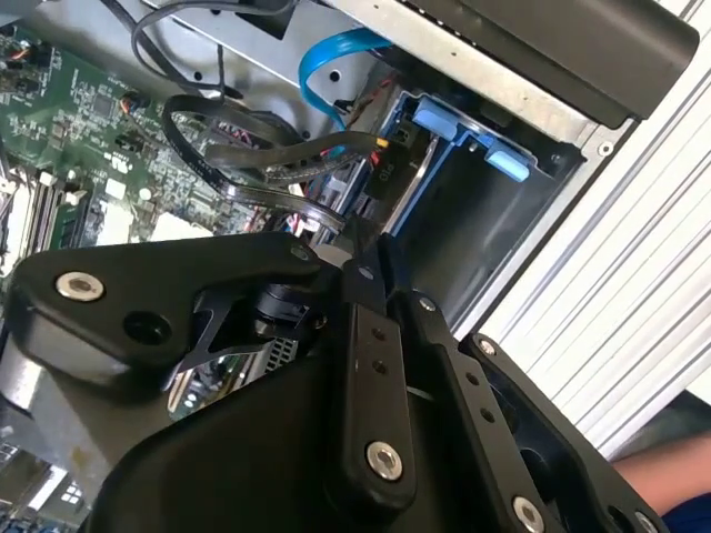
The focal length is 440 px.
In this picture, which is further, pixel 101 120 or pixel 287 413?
pixel 101 120

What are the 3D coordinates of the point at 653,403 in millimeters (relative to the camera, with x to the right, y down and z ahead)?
(272, 126, 394)

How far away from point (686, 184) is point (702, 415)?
1.309 feet

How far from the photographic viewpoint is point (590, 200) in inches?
12.58

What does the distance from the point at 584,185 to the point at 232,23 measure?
0.557 feet

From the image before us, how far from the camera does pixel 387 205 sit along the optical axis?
181 millimetres

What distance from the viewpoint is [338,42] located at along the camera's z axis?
0.147 metres

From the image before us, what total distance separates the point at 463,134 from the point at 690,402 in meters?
0.573

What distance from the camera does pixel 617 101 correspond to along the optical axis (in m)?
0.141

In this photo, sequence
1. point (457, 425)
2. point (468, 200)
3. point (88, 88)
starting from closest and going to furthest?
point (457, 425)
point (468, 200)
point (88, 88)

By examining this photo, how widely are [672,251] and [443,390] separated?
12.99 inches

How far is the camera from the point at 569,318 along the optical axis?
36.2cm

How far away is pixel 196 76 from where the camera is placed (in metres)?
0.301

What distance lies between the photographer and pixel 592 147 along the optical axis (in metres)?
0.149

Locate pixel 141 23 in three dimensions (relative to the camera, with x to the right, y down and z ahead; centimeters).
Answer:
(-10.1, -11.4, 20.6)

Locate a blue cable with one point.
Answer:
(333, 56)

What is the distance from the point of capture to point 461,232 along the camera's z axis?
0.793 feet

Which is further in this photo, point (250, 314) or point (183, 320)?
point (250, 314)
